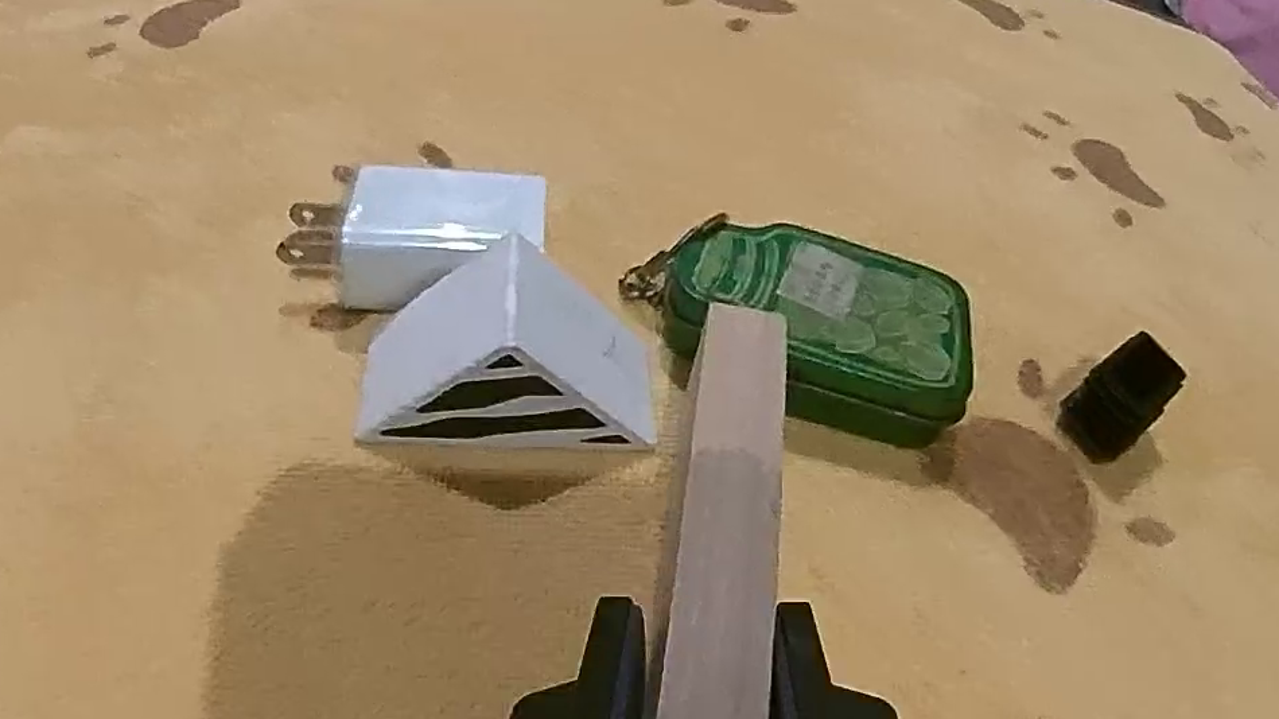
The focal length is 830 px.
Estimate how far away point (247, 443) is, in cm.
14.4
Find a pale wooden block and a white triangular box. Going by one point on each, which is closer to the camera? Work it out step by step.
Pale wooden block: pixel (707, 715), depth ≈ 10.0 cm
White triangular box: pixel (505, 356), depth ≈ 13.5 cm
Depths: 10.0 < 13.5
Closer: pale wooden block
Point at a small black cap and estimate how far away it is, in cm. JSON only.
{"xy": [1126, 392], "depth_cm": 17.1}
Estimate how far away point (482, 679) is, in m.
0.127
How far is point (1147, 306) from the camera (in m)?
0.232
